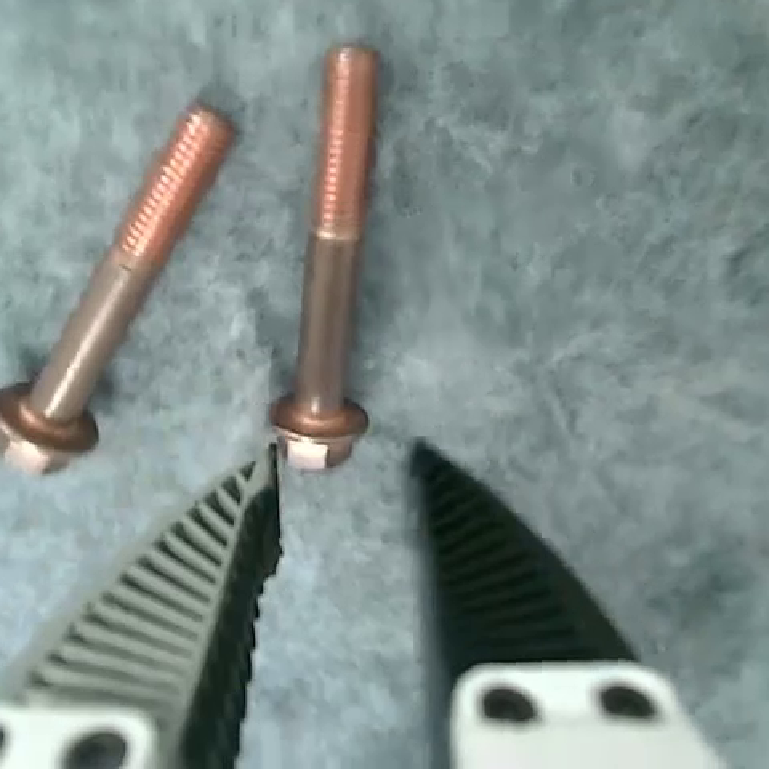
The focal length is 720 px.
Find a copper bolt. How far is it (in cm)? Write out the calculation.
Position in the image: (324, 273)
Endpoints: (318, 470), (329, 54)
Apparent size = √((329 − 318)² + (470 − 54)²) = 416 px
True size ≈ 7.2 cm
Depth = focal length × true size ÷ apparent size = 720 × 7.2 ÷ 416 = 12.5 cm
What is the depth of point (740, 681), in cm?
18.9
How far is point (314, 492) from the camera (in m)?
0.15
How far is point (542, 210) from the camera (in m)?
0.12
